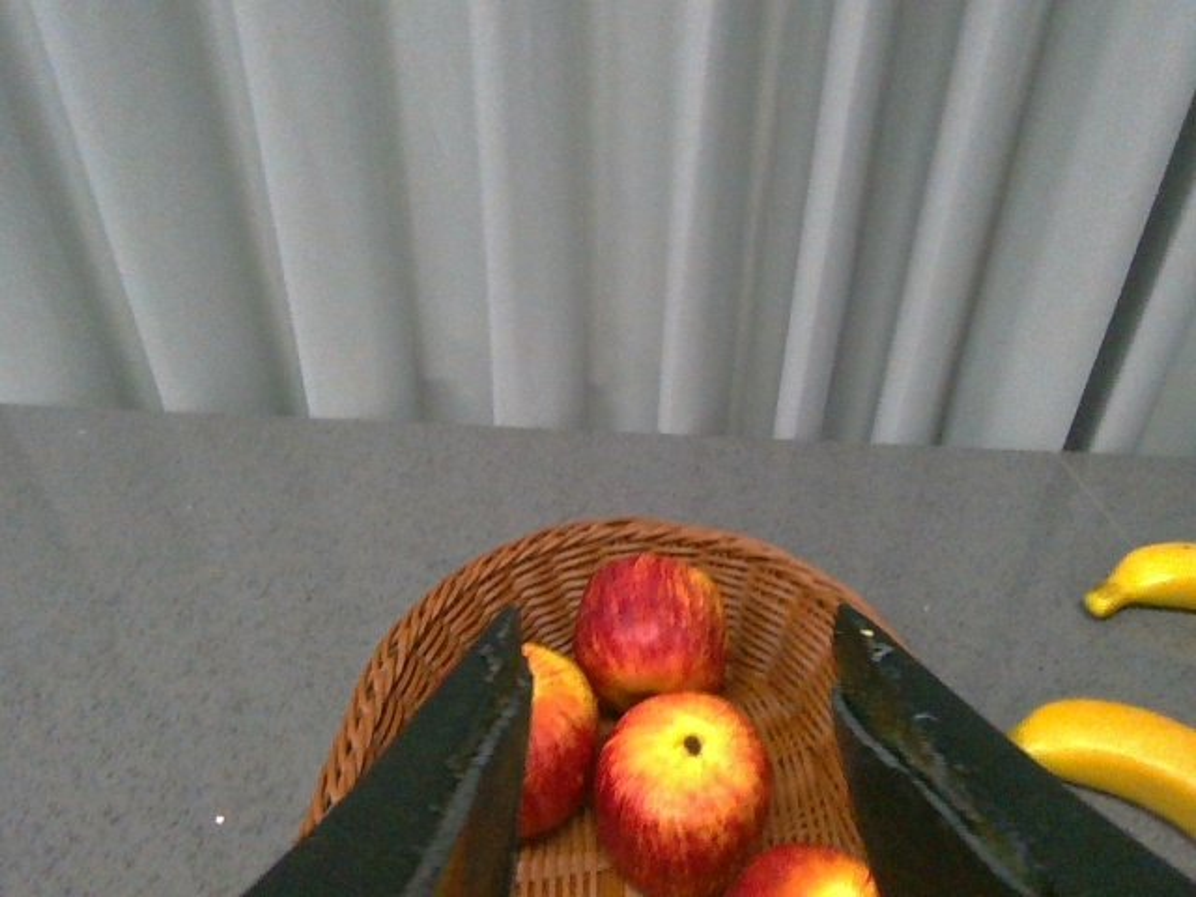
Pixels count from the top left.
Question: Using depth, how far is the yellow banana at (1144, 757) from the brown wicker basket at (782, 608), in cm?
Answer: 16.6

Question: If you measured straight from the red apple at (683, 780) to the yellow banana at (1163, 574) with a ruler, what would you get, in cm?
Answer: 35.4

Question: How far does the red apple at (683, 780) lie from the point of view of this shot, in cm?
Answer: 26.2

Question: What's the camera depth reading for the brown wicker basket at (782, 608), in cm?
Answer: 37.0

